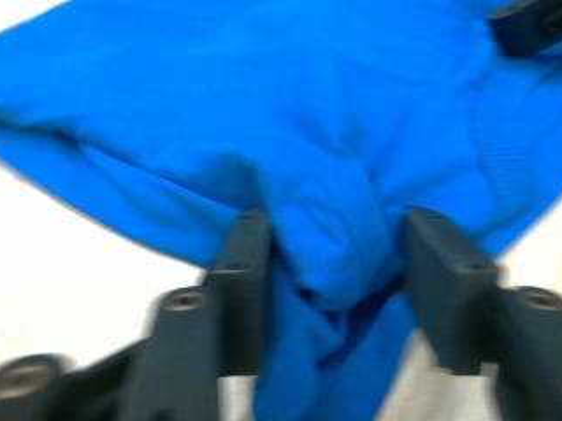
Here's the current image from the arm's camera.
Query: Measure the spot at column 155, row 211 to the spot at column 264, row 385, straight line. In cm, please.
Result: 5 cm.
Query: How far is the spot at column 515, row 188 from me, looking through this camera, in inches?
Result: 4 in.
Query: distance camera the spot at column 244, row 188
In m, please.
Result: 0.11 m.
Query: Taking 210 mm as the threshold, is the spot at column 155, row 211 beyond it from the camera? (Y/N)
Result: N.
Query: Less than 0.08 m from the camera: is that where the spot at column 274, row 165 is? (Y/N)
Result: N.
